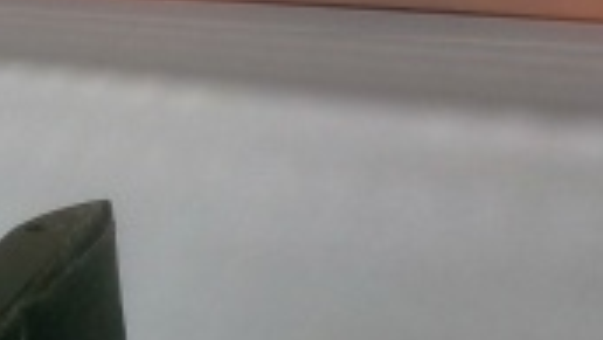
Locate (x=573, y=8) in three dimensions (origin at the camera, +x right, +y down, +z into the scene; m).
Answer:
(0.059, -0.035, 0.162)

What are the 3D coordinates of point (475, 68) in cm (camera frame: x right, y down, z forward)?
(3.8, -2.2, 16.5)

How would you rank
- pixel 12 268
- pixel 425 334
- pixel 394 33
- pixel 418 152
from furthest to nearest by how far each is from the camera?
pixel 394 33 > pixel 418 152 > pixel 425 334 > pixel 12 268

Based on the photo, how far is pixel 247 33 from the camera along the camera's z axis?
19.5 centimetres

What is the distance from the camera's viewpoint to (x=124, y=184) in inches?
6.71

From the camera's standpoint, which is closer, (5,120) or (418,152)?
(418,152)

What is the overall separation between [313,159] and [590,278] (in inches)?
2.42

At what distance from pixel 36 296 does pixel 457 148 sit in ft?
0.313

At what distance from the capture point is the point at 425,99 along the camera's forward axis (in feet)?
0.533

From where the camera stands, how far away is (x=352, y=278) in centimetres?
13.7

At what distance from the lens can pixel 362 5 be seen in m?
0.186

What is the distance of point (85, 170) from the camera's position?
0.581ft

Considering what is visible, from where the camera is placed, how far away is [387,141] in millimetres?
157

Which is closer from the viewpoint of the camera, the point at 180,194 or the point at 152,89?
the point at 180,194

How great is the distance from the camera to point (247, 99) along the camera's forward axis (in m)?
0.178

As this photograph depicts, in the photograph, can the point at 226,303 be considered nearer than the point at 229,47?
Yes

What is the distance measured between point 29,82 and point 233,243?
0.292 ft

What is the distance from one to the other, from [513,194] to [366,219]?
28 millimetres

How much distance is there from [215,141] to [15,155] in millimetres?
52

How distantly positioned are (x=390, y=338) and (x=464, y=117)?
0.052 meters

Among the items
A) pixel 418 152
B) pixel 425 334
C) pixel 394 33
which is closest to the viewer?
pixel 425 334

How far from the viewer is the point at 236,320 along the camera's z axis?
13.8 centimetres

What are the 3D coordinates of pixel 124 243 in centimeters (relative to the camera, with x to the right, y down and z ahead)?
(-3.6, 1.5, 15.8)
